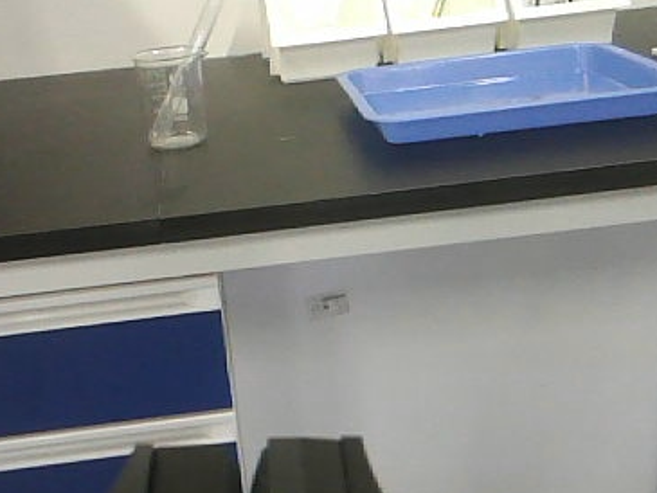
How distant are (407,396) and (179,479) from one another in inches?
47.18

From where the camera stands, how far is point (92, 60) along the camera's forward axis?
1.406 meters

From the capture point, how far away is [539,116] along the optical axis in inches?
35.04

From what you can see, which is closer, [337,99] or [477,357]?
[337,99]

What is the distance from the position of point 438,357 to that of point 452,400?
2.97 inches

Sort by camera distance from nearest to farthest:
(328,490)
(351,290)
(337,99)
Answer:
(328,490)
(337,99)
(351,290)

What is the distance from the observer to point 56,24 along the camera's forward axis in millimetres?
1378

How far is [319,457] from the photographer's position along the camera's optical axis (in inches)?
4.18

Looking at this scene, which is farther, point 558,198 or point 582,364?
point 582,364

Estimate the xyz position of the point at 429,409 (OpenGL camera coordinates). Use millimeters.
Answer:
(145, -237, -1295)

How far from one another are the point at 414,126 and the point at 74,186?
335 mm

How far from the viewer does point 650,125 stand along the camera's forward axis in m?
0.888

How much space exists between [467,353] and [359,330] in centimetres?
16.1

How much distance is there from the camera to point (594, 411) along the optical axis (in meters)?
1.338

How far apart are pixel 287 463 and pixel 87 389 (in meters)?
0.751

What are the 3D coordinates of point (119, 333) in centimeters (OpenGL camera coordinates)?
(-19.1, -8.1, -79.9)

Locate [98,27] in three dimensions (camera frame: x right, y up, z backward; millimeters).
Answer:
(-364, 346, -1390)

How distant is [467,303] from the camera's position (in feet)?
4.078

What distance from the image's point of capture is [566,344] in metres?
1.290

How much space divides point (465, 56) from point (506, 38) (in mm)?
153

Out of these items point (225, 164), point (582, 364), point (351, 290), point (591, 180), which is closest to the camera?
point (591, 180)

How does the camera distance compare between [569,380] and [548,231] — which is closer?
[548,231]

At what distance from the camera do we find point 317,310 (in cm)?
121.3
